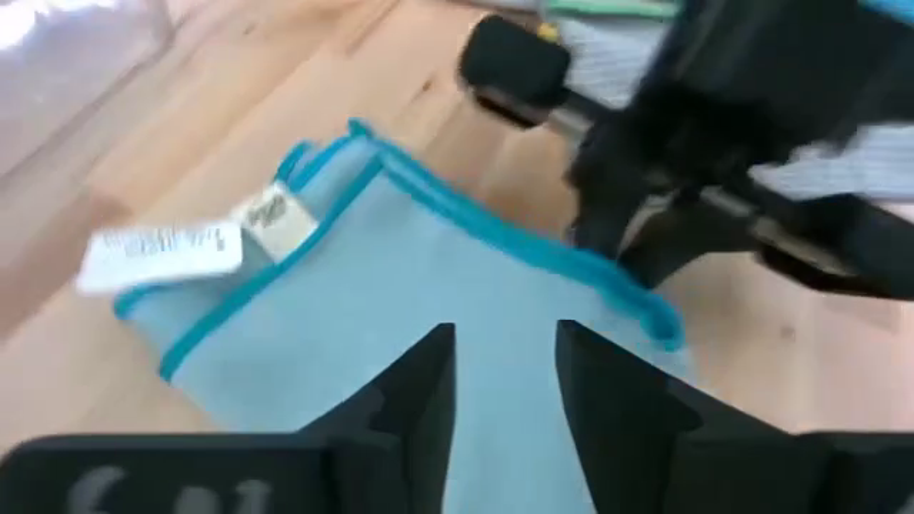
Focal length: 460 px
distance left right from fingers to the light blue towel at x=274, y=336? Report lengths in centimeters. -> left: 8.6cm
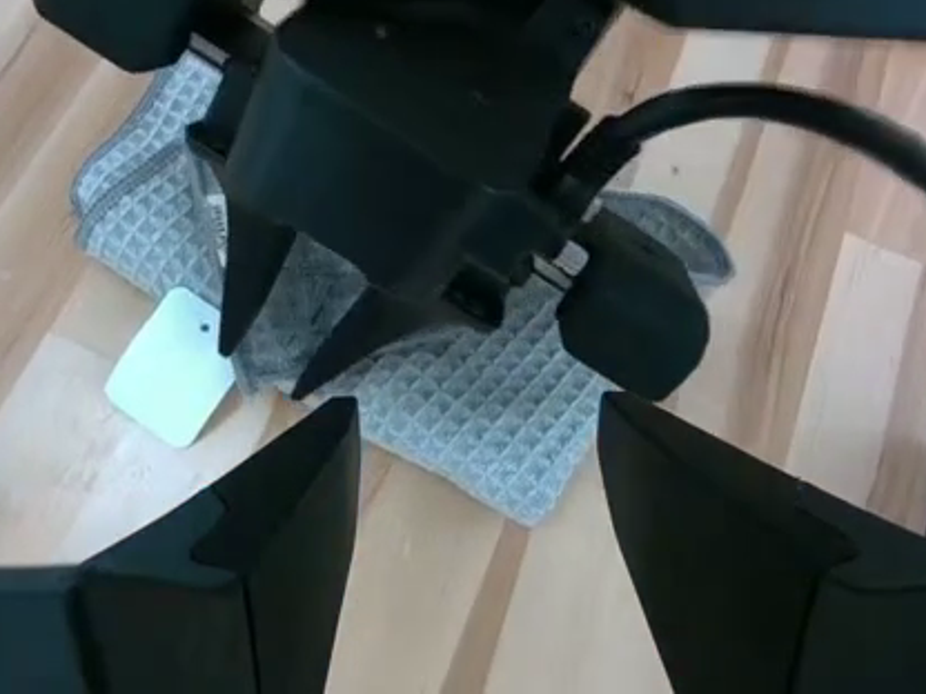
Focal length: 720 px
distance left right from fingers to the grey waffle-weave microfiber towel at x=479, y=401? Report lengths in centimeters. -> right: 1.3cm
